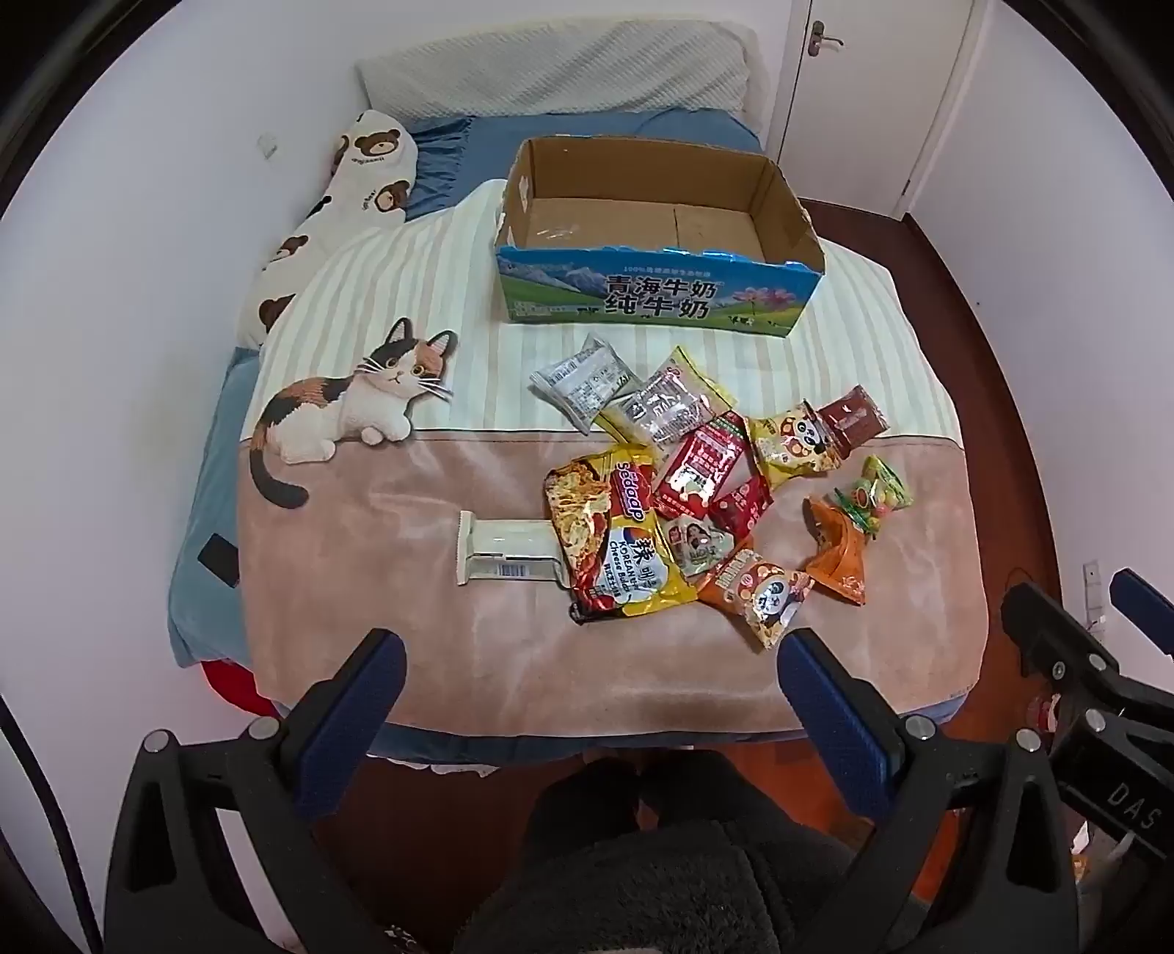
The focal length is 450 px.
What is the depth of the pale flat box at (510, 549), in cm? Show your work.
True size ≈ 10.2 cm
Edge pixels: (456, 548), (561, 551)
Size in pixels = √((561 − 456)² + (551 − 548)²) = 105 px
Depth = focal length × true size / size in pixels = 450 × 10.2 / 105 = 43.7 cm
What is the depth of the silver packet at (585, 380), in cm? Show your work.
True size ≈ 8.5 cm
Edge pixels: (555, 407), (616, 353)
Size in pixels = √((616 − 555)² + (407 − 353)²) = 81 px
Depth = focal length × true size / size in pixels = 450 × 8.5 / 81 = 47.2 cm
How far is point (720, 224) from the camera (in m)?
0.517
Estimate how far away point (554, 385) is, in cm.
43.6
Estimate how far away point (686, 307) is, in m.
0.433
